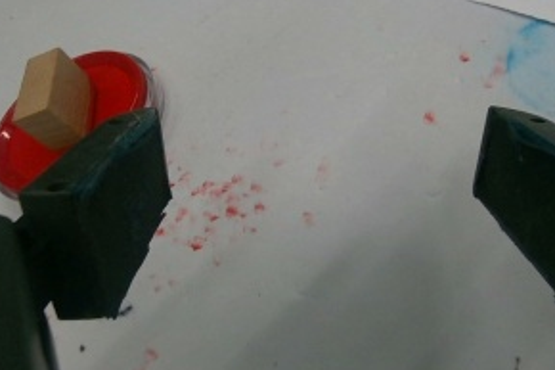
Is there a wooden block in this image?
yes
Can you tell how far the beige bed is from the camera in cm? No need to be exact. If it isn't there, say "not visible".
not visible
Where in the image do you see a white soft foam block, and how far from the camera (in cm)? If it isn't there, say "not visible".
not visible
